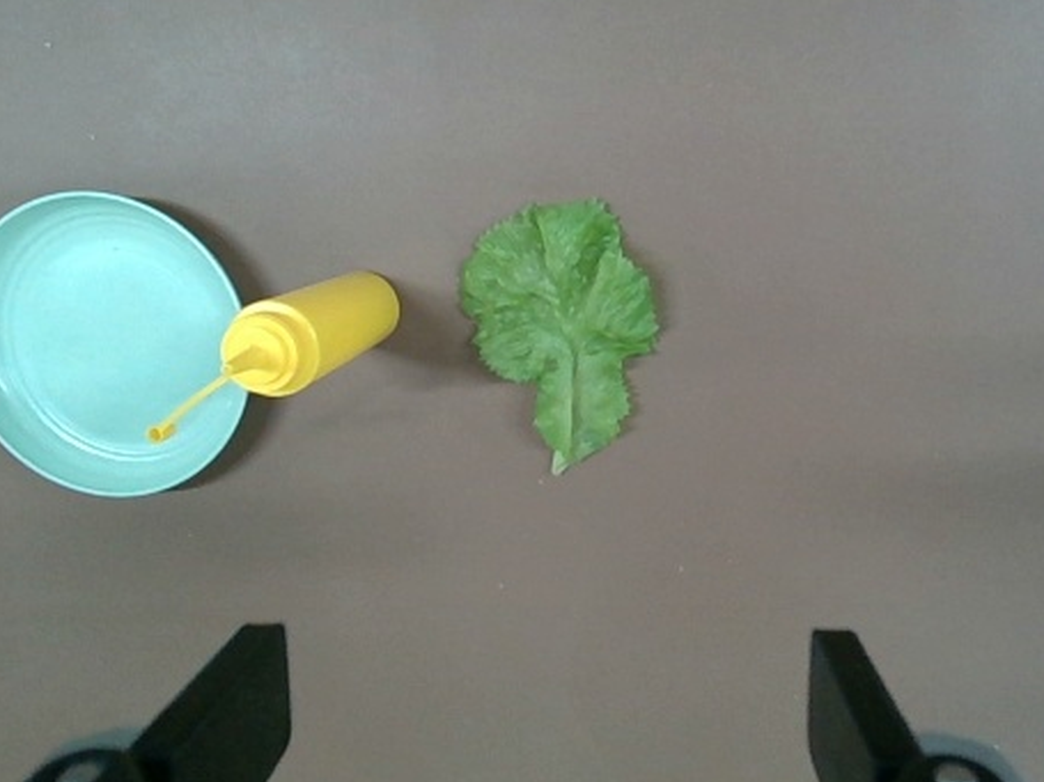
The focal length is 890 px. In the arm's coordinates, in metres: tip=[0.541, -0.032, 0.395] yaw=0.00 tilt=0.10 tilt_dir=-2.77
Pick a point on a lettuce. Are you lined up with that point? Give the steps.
Lettuce: at (561, 310)
Where the gripper would land: (648, 330)
Offset right in the picture ≈ -0.054 m
Offset up in the picture ≈ 0.012 m
Picture right, in the arm's axes = (cos(yaw), sin(yaw)) = (cos(0.00), sin(0.00)) = (1.000, 0.000)
Picture up, in the arm's axes = (-sin(yaw), cos(yaw)) = (0.000, 1.000)
Move = offset right · picture right + offset up · picture up = -0.054 · (1.000, 0.000) + 0.012 · (0.000, 1.000) = (-0.054, 0.012) m
Goal = tip + move = (0.541, -0.032) + (-0.054, 0.012) = (0.487, -0.020) m
Length of the move = √((-0.054)² + 0.012²) = 0.055 m
Lined up (within 0.02 m)? 0.055 ≥ 0.02, so no
